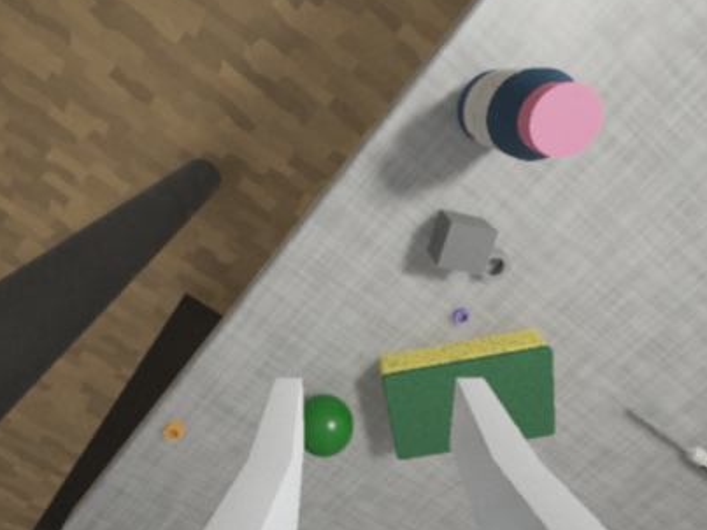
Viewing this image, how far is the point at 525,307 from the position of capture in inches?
12.99

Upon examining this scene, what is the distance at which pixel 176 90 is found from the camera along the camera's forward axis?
97.0 cm

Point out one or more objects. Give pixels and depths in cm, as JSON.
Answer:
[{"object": "nut", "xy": [499, 267], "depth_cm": 31.3}, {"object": "sponge", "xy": [434, 381], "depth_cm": 31.5}, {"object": "cube", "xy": [462, 243], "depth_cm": 27.7}, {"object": "ball", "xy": [327, 425], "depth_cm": 31.2}, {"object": "screwdriver", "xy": [693, 451], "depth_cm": 37.7}, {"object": "bottle", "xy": [530, 113], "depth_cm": 19.3}]

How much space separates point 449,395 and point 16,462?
1.54 metres

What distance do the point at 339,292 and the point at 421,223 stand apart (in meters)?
0.07

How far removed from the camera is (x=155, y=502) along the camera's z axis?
1.247ft

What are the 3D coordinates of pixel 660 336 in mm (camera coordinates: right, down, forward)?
(221, 51, 345)

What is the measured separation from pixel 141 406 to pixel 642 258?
773 mm

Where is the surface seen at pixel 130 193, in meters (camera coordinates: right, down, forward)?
(-0.519, -0.166, 1.048)

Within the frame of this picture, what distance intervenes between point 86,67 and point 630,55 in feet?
3.38

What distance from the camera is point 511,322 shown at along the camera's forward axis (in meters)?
0.33

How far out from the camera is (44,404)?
1253 millimetres

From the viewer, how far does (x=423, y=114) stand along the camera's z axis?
0.905 feet

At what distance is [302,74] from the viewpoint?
0.98 meters

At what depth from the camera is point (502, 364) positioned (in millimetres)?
313
